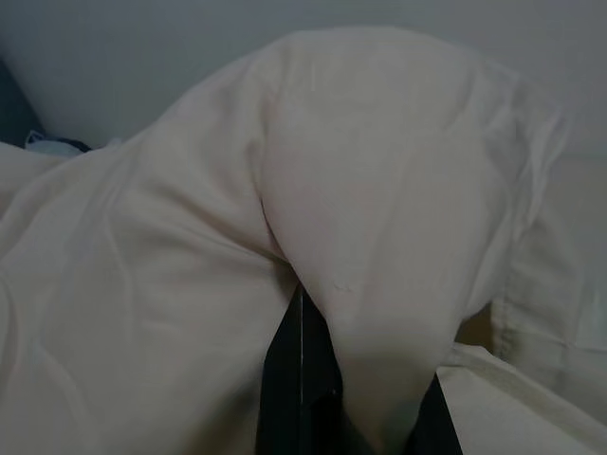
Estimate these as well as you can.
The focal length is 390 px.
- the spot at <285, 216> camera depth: 9.5cm.
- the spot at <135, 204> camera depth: 11.9cm.
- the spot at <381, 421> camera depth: 6.3cm.
